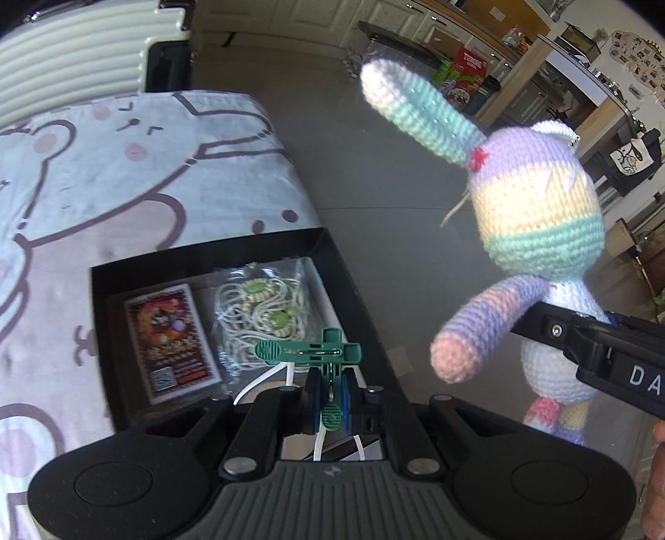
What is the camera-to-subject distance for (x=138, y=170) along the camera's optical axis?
0.940 feet

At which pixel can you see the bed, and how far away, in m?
[125, 166], 0.282 m

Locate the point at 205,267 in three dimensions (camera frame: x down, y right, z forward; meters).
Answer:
(-0.033, -0.102, 0.235)

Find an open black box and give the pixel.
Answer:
(353,283)

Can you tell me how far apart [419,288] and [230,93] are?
0.502 metres

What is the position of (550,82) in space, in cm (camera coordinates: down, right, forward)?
(-161.7, 155.1, 135.8)

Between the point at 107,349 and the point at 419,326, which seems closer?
the point at 107,349

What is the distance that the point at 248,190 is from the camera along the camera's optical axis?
1.088 feet

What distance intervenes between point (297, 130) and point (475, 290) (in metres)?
0.584

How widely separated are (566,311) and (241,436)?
133 mm

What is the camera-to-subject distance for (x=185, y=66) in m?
0.346

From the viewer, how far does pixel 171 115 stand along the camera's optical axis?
0.340 m

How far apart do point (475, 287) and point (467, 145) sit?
2.053ft

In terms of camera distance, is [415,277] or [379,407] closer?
[379,407]

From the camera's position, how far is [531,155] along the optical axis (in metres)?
0.102

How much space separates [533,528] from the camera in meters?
0.037

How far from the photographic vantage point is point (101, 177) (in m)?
0.263

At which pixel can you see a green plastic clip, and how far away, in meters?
[310, 353], 0.137 meters

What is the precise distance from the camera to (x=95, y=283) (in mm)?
172

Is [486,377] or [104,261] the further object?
[486,377]
